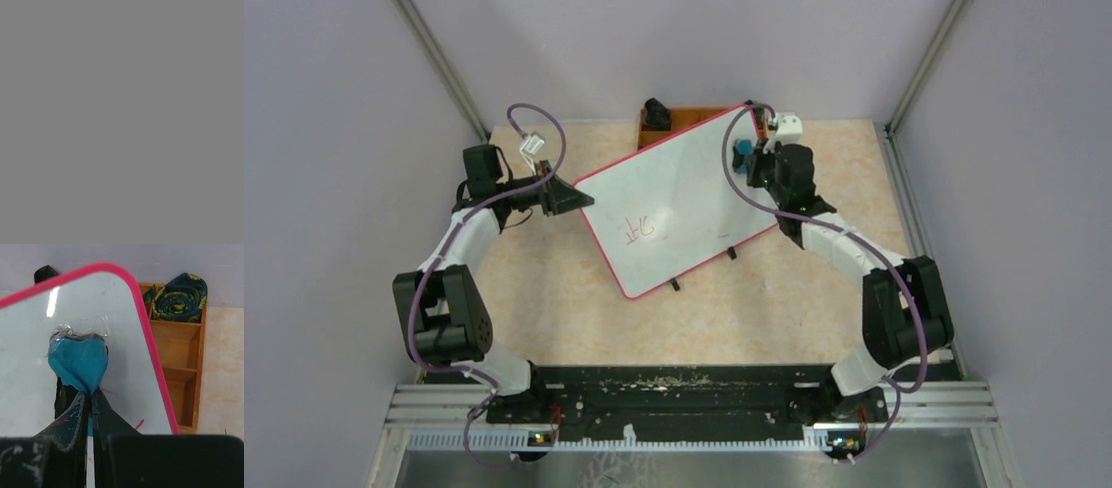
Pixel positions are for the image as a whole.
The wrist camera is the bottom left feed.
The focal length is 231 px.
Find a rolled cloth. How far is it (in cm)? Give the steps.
Position in the image: (179, 296)
Edges: (155, 294), (207, 299)
Span in pixels = √((207 − 155)² + (299 − 294)²) = 52 px
Physical span ≈ 8.4 cm
Distance from the camera = focal length × physical span / span in pixels = 231 × 8.4 / 52 = 37.3 cm
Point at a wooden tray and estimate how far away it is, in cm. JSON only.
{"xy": [182, 371], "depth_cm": 33.8}
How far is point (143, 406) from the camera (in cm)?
16.8
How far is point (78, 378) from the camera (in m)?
0.130
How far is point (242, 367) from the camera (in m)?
0.368
